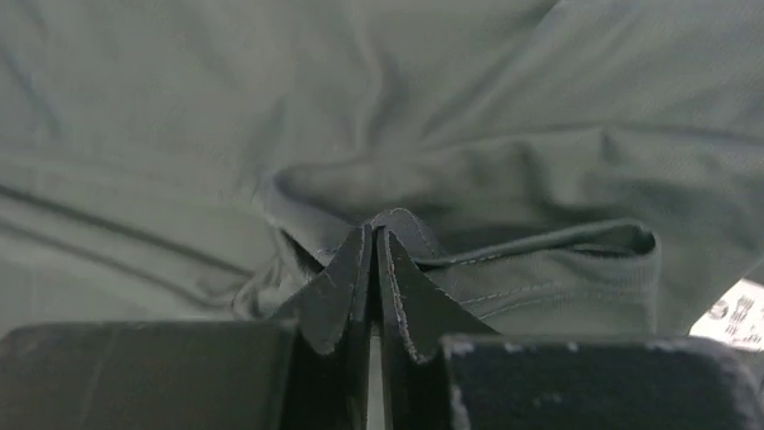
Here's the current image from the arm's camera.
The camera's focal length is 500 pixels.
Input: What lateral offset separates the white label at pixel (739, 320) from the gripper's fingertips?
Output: 5.1 in right.
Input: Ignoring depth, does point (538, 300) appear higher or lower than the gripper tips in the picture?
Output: Lower.
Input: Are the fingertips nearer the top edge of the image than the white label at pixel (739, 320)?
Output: Yes.
